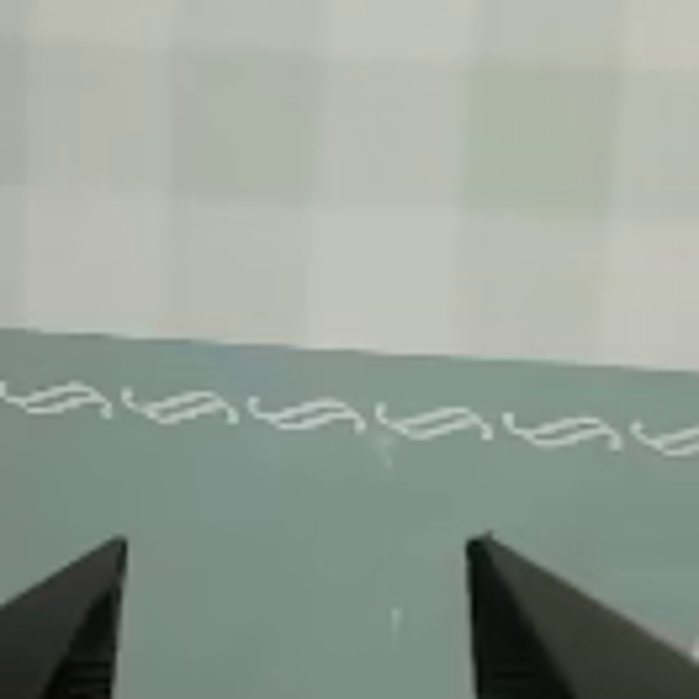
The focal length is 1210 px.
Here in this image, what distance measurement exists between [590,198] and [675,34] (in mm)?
48

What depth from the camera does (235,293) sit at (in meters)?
0.335

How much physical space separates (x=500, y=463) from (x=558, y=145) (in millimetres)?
89

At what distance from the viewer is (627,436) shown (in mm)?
341

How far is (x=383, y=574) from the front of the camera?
1.131 ft

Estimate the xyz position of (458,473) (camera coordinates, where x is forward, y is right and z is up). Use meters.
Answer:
(0.342, 0.030, -0.035)

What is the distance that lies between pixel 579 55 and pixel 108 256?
13.9cm

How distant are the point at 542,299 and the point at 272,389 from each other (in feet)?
0.258

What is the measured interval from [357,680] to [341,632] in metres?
0.015

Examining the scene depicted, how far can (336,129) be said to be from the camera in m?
0.329

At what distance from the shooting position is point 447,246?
0.334 m

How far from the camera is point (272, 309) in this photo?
0.336 metres

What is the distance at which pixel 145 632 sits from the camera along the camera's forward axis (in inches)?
13.62

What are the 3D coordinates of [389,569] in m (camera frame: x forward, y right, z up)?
(0.345, 0.011, -0.062)

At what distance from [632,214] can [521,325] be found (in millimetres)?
42

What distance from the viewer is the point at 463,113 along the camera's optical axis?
0.329 m

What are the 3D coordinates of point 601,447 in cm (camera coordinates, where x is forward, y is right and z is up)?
(34.2, 7.0, -2.7)

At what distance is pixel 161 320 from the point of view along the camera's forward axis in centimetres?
33.6
